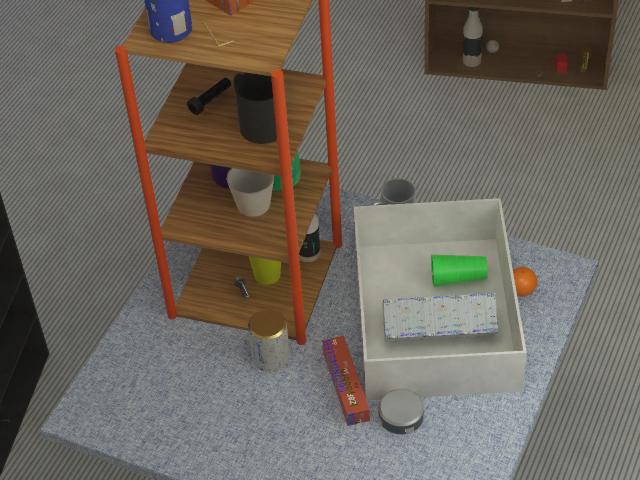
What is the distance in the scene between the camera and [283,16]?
93.95 inches

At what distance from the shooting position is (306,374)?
2.742m

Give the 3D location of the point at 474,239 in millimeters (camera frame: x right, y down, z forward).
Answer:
(324, -1, 2954)

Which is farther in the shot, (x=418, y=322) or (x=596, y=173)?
(x=596, y=173)

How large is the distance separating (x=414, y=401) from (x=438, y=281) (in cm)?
29.8

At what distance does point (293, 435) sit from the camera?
264.6 cm

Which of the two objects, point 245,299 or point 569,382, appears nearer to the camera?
point 245,299

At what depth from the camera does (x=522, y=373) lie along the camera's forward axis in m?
2.647

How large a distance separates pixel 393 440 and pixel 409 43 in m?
2.303

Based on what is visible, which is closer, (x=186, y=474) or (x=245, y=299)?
(x=186, y=474)

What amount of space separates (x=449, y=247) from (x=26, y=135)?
1967mm

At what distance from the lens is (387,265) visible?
292.0cm

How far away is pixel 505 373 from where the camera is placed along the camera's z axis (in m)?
2.646

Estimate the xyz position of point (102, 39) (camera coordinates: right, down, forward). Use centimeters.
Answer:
(-73.7, -67.9, 477.3)

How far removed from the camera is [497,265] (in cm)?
290.5

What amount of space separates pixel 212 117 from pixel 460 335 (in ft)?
2.126

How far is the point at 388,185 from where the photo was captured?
9.663ft
